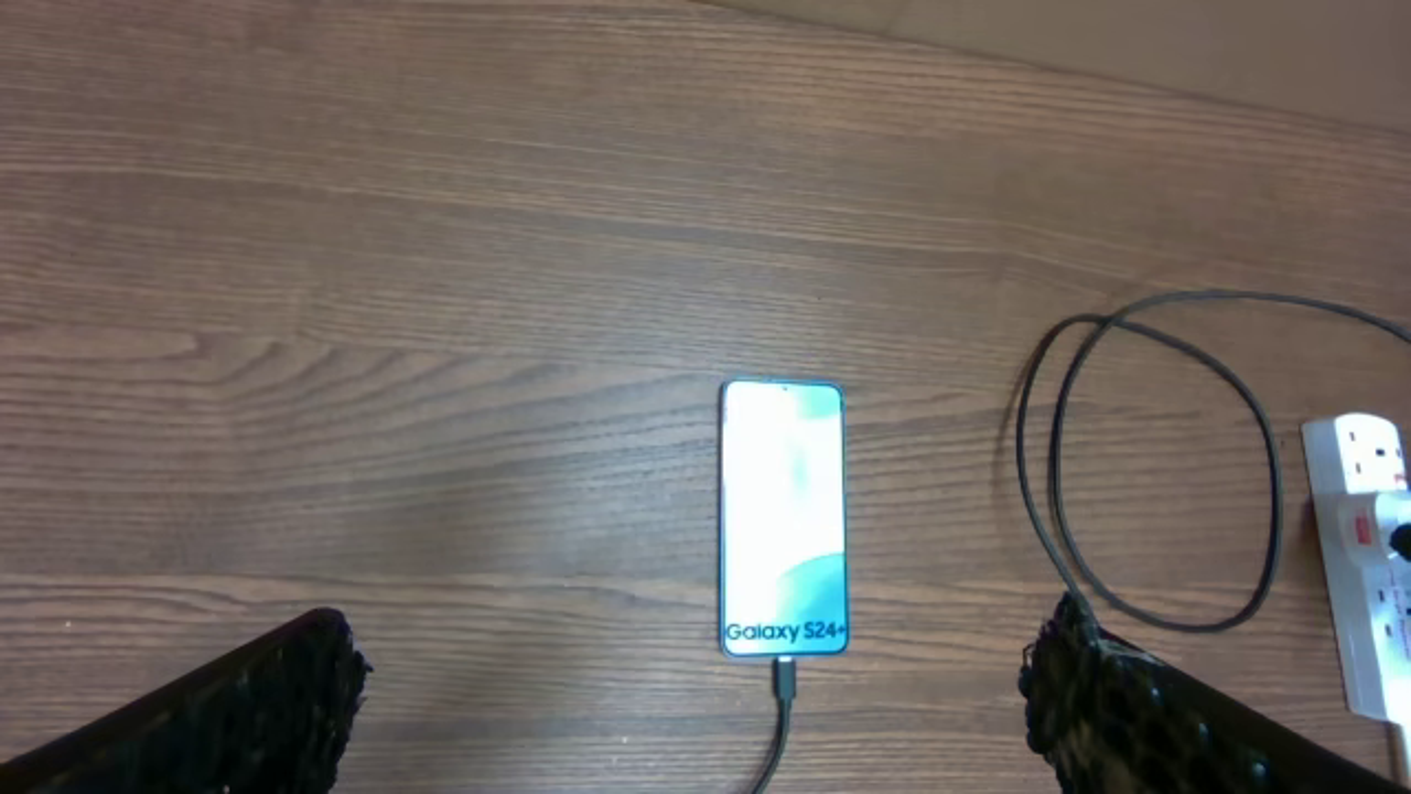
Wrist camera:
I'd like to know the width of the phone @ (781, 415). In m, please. 0.074 m
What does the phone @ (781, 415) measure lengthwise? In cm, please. 15.5 cm
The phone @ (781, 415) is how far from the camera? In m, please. 0.426 m
